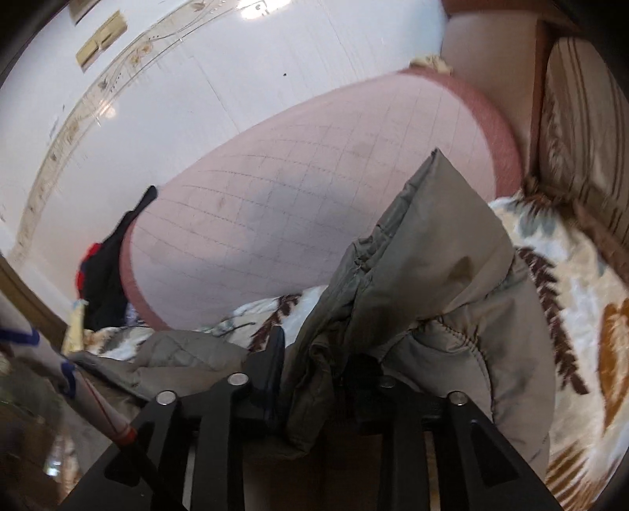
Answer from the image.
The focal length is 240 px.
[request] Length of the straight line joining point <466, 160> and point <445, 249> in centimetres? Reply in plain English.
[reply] ~27.8 cm
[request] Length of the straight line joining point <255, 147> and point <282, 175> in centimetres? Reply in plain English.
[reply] ~8.0 cm
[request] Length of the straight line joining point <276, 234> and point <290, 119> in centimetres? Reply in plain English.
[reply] ~20.6 cm
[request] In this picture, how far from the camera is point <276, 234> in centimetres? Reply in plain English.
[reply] Depth: 31.2 cm.
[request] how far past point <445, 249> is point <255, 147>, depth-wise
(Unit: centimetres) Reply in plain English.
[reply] by 23.6 cm
